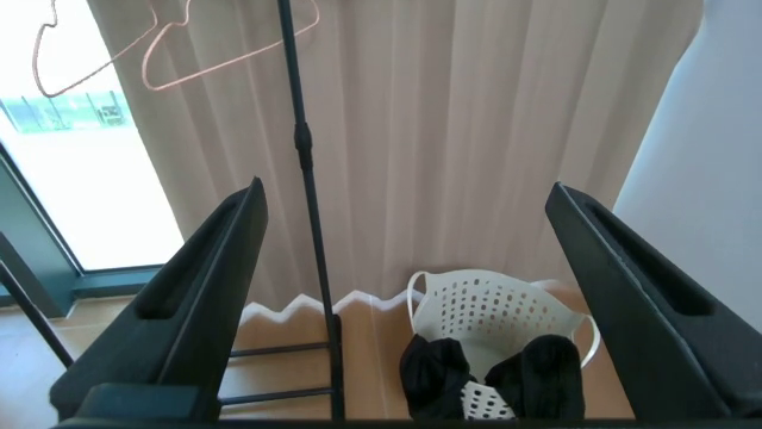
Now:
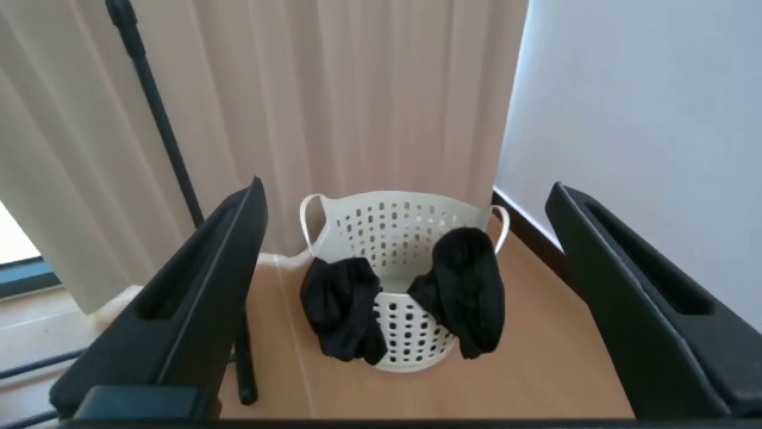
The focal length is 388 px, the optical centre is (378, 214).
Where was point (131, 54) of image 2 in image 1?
[303, 167]
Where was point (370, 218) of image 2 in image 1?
[464, 291]
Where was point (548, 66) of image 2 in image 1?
[664, 172]
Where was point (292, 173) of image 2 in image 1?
[398, 234]
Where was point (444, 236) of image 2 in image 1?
[534, 339]
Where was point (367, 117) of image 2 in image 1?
[474, 196]
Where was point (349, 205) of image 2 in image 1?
[448, 279]
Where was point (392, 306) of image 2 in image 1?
[477, 393]
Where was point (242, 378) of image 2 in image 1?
[336, 408]
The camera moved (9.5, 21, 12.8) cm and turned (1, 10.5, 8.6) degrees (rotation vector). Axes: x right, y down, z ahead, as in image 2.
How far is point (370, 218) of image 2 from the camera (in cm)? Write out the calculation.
In image 1: (464, 291)
Lens distortion: small
Without the rotation = (464, 291) rotated by (-1, -10.5, -8.6) degrees = (403, 288)
Shift in y = 288 − 218 = 70 px
Pixels from centre = 288 − 214 = 74 px
Depth = (focal length × move down − pixels from centre × move ahead) / shift = (388 × 21 − 74 × 12.8) / 70 = (8148 − 947.2) / 70 = 7200.8 / 70 = 102.9 cm
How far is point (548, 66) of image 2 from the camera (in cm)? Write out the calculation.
In image 1: (664, 172)
Lens distortion: small
Without the rotation = (664, 172) rotated by (-1, -10.5, -8.6) degrees = (558, 150)
Shift in y = 150 − 66 = 84 px
Pixels from centre = 150 − 214 = -64 px
Depth = (focal length × move down − pixels from centre × move ahead) / shift = (388 × 21 − (-64) × 12.8) / 84 = (8148 − (-819.2)) / 84 = 8967.2 / 84 = 106.8 cm
